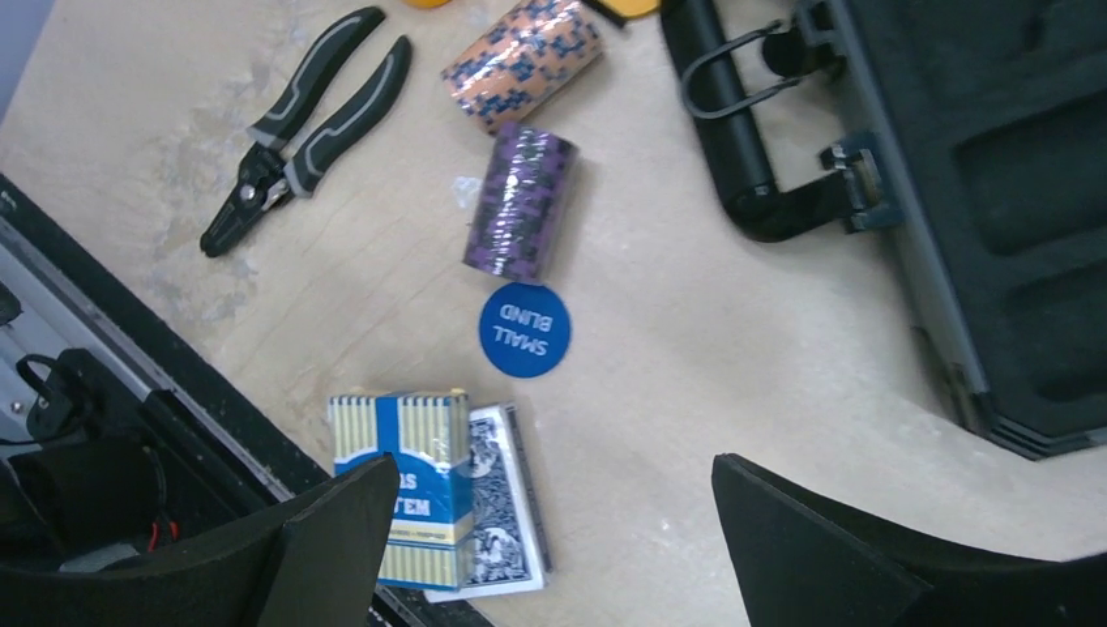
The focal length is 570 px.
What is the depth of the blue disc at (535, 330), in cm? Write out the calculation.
True size ≈ 5.0 cm
Opposite edges: (478, 330), (571, 330)
Size in pixels = 571 - 478 = 93 px
Depth = focal length × true size / size in pixels = 570 × 5.0 / 93 = 30.6 cm
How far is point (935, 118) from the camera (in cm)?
19.1
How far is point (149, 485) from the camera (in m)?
0.337
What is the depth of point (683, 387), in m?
0.269
